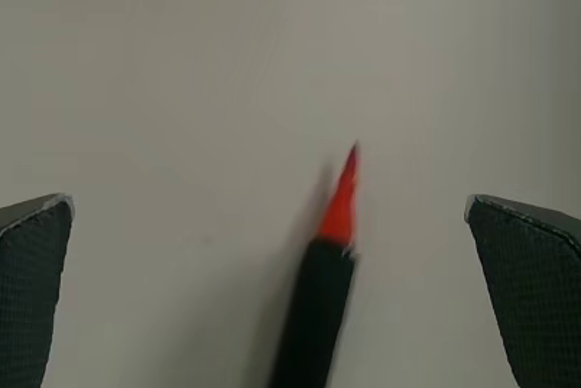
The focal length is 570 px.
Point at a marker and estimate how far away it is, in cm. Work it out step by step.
Pixel: (311, 322)
Opposite edges: (285, 321), (339, 334)
Span in the image = √((339 - 285)² + (334 - 321)²) = 56 px
Physical span ≈ 1.2 cm
Depth = focal length · physical span / span in the image = 570 · 1.2 / 56 = 12.2 cm
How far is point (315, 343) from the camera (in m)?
0.13
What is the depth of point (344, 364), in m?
0.13
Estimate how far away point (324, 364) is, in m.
0.13
